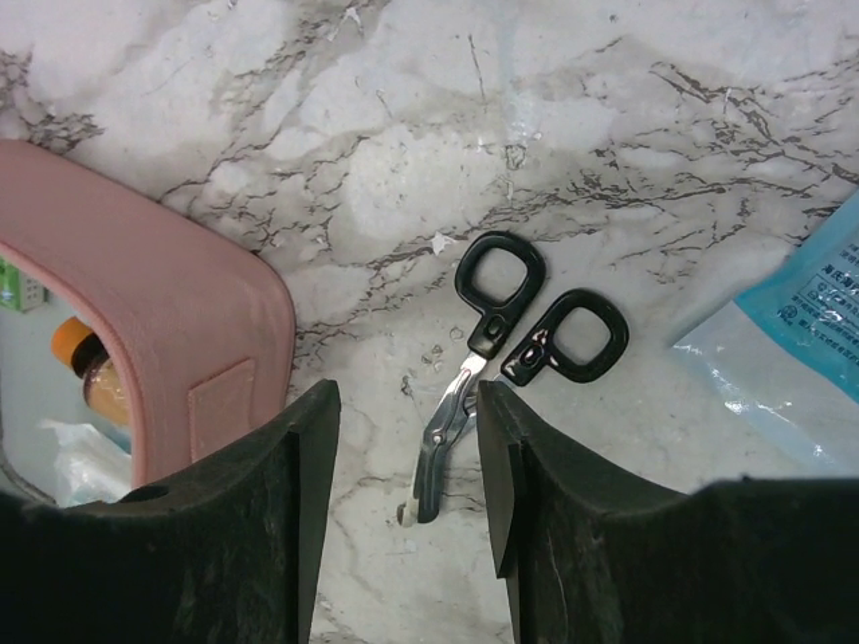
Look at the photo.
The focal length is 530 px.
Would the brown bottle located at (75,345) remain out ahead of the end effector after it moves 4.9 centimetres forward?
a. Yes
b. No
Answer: a.
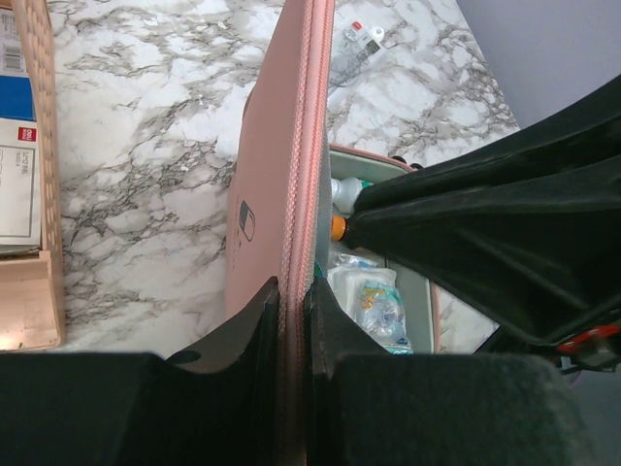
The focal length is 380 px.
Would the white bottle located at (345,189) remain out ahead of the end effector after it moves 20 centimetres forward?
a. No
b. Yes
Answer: b.
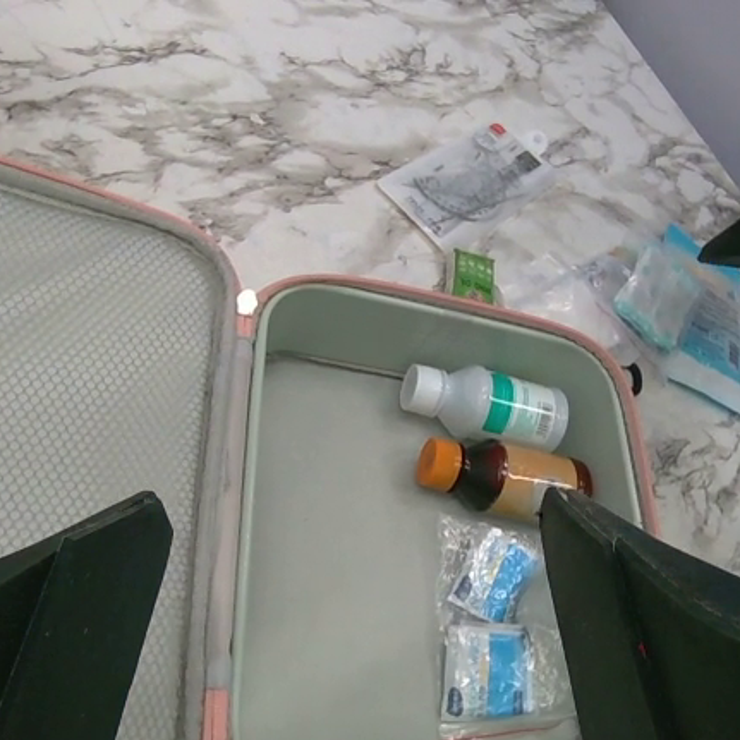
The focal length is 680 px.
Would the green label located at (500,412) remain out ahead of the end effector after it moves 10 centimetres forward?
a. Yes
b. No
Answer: a.
